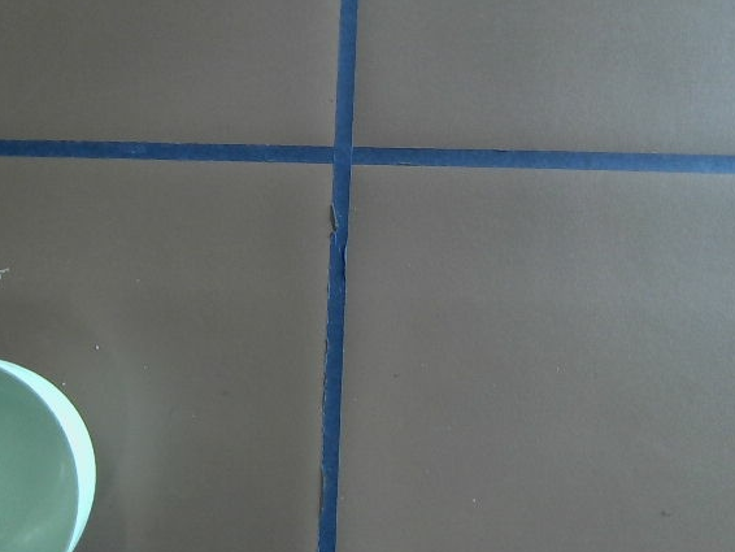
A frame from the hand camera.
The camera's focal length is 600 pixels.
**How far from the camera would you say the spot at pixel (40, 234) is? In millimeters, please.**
Approximately 348 mm.

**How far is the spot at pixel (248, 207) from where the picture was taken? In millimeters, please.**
It's roughly 346 mm from the lens.

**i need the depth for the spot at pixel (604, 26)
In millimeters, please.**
Roughly 344 mm.

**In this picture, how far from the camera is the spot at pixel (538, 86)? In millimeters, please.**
The camera is 344 mm from the spot at pixel (538, 86).

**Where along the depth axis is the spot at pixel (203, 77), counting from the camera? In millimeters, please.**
Looks like 348 mm.

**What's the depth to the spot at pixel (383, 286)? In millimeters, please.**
I'd estimate 343 mm.

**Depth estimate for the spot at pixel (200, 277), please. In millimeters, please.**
About 346 mm from the camera.

